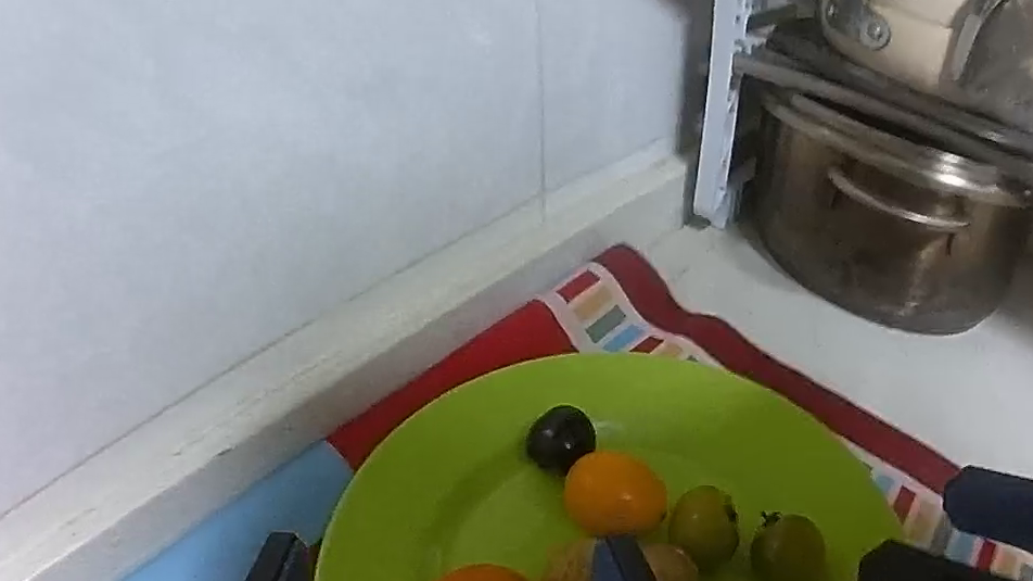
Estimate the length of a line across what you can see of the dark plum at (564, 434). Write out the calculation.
Real size ~ 2.8 cm
Opposite edges: (533, 463), (586, 415)
Apparent size = sqrt((586 - 533)**2 + (463 - 415)**2) = 72 px
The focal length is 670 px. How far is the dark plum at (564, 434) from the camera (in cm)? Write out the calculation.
Distance from the camera = focal length * real size / apparent size = 670 * 2.8 / 72 = 26.1 cm
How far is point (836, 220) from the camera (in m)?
0.312
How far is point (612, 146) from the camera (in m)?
0.349
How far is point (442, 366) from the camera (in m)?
0.298
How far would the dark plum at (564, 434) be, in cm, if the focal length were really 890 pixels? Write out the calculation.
Distance from the camera = focal length * real size / apparent size = 890 * 2.8 / 72 = 34.6 cm
